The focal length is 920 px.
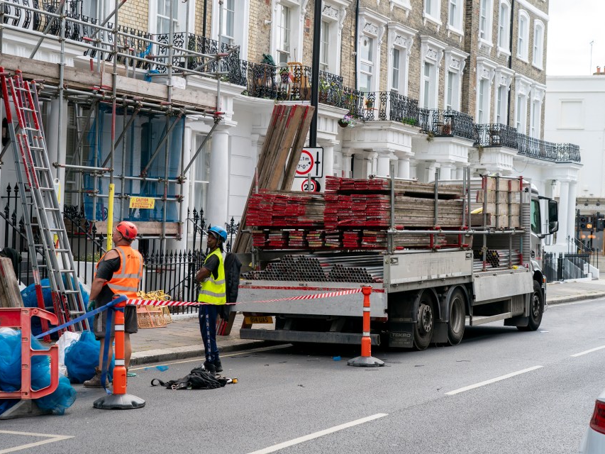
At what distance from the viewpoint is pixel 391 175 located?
12.9 metres

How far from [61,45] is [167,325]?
5.00m

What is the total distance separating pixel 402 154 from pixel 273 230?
1534 centimetres

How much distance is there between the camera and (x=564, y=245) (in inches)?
1680

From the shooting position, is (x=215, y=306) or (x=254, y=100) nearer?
(x=215, y=306)

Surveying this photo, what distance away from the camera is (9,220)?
1627 cm

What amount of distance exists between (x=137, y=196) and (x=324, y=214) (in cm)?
503

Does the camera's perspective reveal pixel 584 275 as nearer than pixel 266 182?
No

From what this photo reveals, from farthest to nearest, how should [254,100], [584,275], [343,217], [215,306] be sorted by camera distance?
1. [584,275]
2. [254,100]
3. [343,217]
4. [215,306]

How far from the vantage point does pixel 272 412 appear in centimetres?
873

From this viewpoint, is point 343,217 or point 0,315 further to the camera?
point 343,217

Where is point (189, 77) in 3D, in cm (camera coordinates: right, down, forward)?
(-235, -309, 1895)

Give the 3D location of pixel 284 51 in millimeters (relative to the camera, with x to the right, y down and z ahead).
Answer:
(-489, -4652, 24269)

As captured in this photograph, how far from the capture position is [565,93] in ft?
183

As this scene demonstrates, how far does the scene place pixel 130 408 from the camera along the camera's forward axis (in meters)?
8.82

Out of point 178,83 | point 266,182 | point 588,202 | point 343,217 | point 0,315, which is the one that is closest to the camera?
point 0,315

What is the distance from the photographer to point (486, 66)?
3642 cm

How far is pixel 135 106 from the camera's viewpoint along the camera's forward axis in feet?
52.5

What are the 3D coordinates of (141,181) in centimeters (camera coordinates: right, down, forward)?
(-305, -87, 1735)

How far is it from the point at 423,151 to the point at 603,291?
310 inches

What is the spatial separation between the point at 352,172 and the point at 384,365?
16744 mm

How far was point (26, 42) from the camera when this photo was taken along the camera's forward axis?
14.8 meters

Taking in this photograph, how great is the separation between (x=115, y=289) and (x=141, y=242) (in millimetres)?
9251
